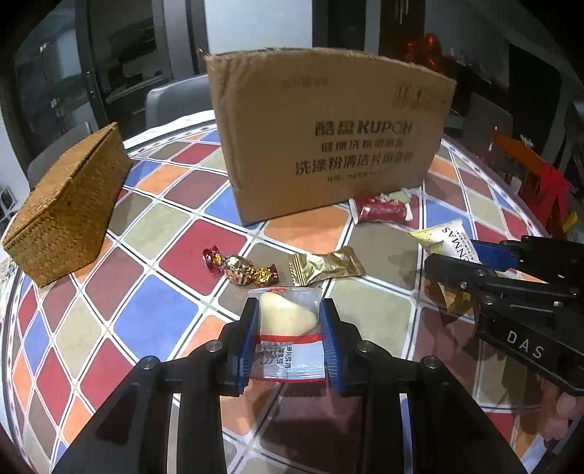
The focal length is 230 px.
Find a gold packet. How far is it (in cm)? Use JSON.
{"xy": [309, 269], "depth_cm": 16.9}
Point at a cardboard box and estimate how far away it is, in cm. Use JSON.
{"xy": [317, 127], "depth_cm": 14.7}
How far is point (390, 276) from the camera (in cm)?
17.2
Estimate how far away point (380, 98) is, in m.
0.137
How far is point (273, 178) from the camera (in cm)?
17.3
